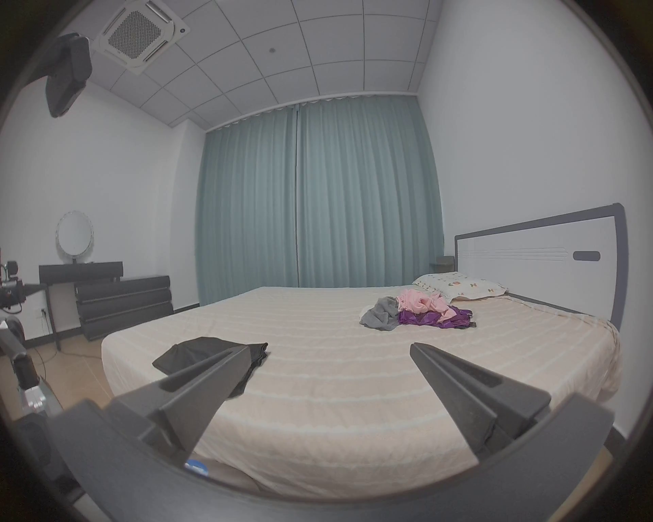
the surface at (202, 125) camera range (metres): 2.06
depth to the surface at (249, 154) (metres): 2.10
the surface at (188, 186) camera range (metres): 2.09
